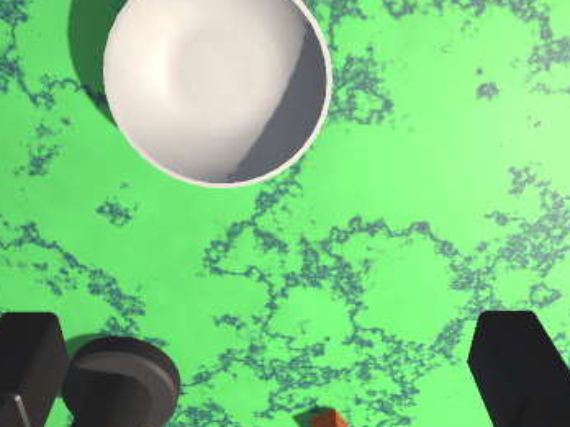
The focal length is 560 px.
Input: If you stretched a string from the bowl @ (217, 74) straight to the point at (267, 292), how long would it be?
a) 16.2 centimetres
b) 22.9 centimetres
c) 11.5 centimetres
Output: a
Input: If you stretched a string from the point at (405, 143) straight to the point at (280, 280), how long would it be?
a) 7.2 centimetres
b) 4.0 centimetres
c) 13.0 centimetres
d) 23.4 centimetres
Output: c
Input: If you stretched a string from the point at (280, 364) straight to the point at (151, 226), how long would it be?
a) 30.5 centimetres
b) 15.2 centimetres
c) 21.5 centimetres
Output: b
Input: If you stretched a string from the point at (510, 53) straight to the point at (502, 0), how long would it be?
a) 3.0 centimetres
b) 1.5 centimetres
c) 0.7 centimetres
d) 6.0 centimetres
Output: a
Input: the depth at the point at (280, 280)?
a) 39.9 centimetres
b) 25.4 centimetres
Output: a
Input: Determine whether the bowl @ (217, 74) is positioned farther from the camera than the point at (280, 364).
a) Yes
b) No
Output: b
